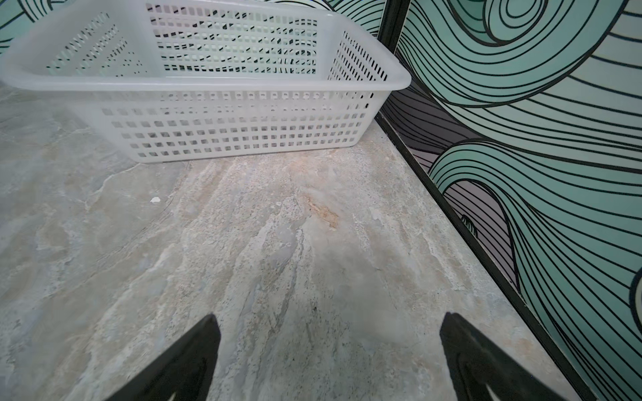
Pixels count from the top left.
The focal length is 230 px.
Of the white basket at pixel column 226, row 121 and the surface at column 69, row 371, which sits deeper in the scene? Farther: the white basket at pixel column 226, row 121
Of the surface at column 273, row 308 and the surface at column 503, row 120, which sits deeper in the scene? Farther: the surface at column 503, row 120
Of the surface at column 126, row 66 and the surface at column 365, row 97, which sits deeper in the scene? Farther: the surface at column 126, row 66
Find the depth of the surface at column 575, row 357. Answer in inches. Estimated at 9.3 inches.
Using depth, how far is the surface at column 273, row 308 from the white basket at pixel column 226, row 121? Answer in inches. ~6.8 inches
